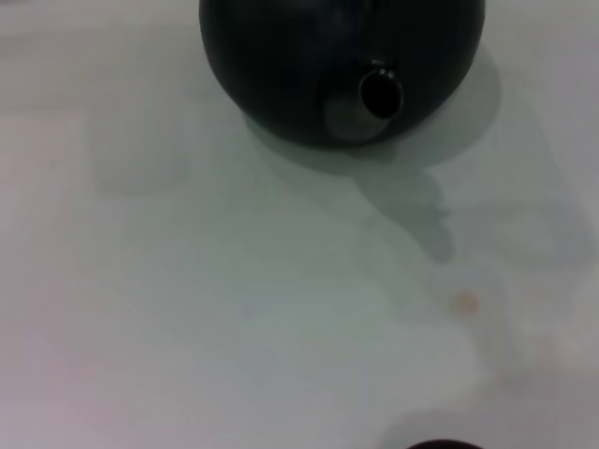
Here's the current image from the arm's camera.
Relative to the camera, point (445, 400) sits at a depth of twenty-two centimetres.
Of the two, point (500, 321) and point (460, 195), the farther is point (460, 195).
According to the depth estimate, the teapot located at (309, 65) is twenty-two centimetres from the camera.
